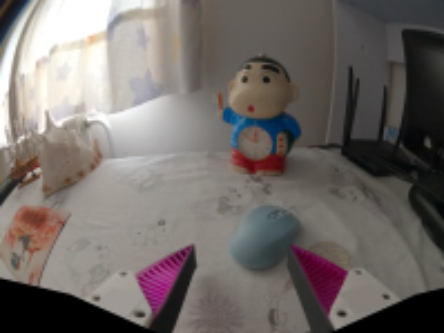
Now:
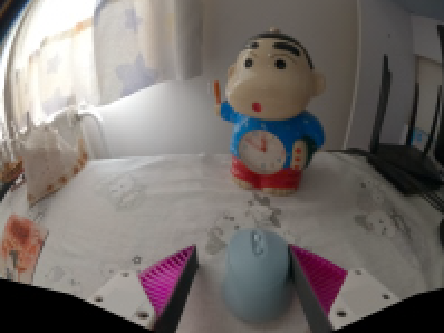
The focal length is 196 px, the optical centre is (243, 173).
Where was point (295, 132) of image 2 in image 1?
[278, 127]
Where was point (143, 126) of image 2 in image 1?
[148, 134]
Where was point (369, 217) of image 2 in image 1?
[341, 190]
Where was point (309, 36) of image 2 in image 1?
[290, 54]
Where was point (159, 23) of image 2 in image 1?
[164, 42]
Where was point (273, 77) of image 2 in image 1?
[261, 88]
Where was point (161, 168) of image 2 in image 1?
[173, 162]
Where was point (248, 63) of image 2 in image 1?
[244, 79]
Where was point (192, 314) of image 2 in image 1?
[210, 252]
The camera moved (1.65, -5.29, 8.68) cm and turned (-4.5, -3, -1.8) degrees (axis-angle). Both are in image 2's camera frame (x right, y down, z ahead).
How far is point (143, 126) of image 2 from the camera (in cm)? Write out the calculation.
In image 1: (148, 134)
Lens distortion: too large to triangulate
Estimated depth ≈ 56.9 cm
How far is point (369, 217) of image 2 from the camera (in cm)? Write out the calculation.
In image 1: (341, 190)
Lens distortion: too large to triangulate
Estimated depth ≈ 23.4 cm
